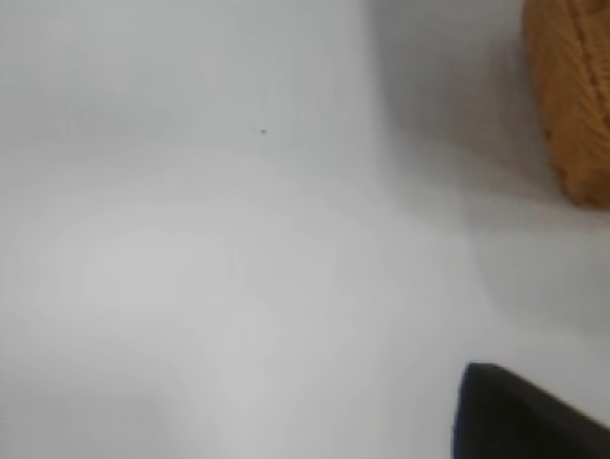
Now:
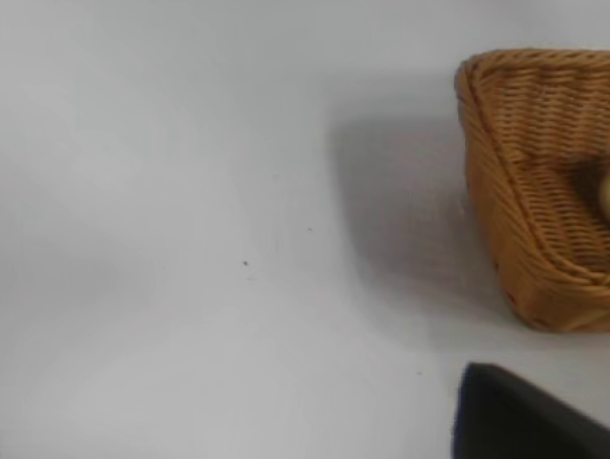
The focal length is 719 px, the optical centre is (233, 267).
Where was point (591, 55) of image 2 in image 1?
out of view
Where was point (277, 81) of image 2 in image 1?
out of view
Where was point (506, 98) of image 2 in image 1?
out of view
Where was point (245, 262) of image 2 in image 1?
[261, 126]
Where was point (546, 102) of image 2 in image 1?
out of view
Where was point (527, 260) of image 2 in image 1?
[589, 137]
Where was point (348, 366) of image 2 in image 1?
[372, 248]
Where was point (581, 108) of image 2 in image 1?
out of view
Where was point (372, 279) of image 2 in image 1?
[404, 147]
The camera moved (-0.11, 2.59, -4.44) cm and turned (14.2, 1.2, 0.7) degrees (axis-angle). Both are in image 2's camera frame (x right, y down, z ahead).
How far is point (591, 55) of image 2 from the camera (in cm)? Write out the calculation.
Match in image 1: out of view, so can't triangulate
Depth ≈ 47.0 cm
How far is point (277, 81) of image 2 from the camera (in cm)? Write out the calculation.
Match in image 1: out of view, so can't triangulate
Depth ≈ 57.6 cm
